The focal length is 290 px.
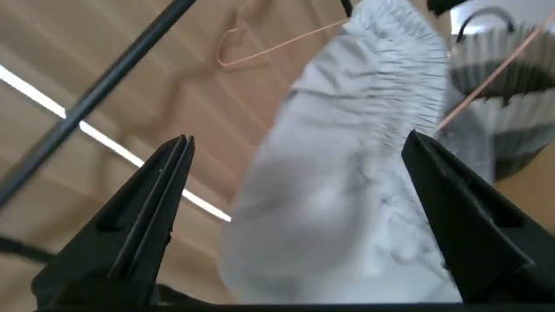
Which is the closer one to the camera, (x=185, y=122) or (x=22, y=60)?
(x=22, y=60)

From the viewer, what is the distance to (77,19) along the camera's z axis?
19.05 inches

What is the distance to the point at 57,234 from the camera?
0.538 m

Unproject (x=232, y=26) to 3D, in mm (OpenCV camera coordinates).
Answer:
(-104, -302, 670)

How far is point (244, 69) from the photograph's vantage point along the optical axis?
73.3 centimetres

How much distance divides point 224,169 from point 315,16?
513 millimetres

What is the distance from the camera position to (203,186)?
71.4 cm

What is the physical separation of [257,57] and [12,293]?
27.57 inches

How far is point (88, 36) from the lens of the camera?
1.659 ft

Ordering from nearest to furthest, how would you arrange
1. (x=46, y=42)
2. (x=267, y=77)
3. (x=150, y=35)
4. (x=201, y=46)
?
(x=150, y=35)
(x=46, y=42)
(x=201, y=46)
(x=267, y=77)

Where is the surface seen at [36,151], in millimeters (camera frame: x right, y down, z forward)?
(-299, -5, 354)

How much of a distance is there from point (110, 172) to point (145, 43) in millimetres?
280

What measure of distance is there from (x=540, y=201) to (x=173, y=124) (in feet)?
3.905

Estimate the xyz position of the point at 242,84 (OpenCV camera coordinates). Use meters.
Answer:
(-0.091, -0.188, 0.754)

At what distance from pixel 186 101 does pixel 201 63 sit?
0.333ft

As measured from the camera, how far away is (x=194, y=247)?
2.708 ft

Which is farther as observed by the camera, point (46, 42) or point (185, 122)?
point (185, 122)

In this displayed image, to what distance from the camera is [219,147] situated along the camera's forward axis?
0.761 m

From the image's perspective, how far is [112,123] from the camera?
0.544 metres

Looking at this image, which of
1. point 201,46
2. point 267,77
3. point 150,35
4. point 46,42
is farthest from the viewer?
point 267,77

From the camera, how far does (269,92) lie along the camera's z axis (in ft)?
2.634

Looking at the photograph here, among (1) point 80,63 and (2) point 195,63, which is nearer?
(1) point 80,63

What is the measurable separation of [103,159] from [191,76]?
25.0 cm
